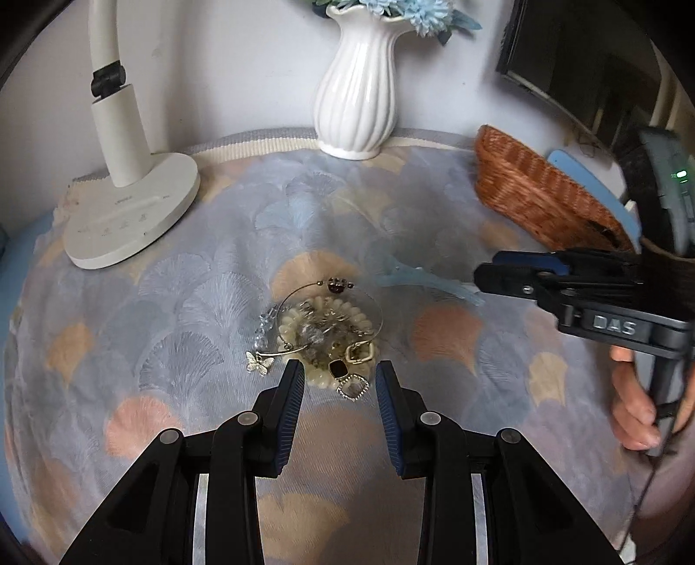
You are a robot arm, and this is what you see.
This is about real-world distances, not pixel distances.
how far the spot at pixel (490,349) from the spot at pixel (280,76)
35.3 centimeters.
Say which is nearer to the lens: the spot at pixel (490,349) or the spot at pixel (280,76).
The spot at pixel (490,349).
I'd like to know the distance between the spot at pixel (424,285) and the spot at pixel (133,257).
22.2 centimeters.
How far is the spot at pixel (319,268) located from the spot at pixel (369,248)?
4.2 centimeters.
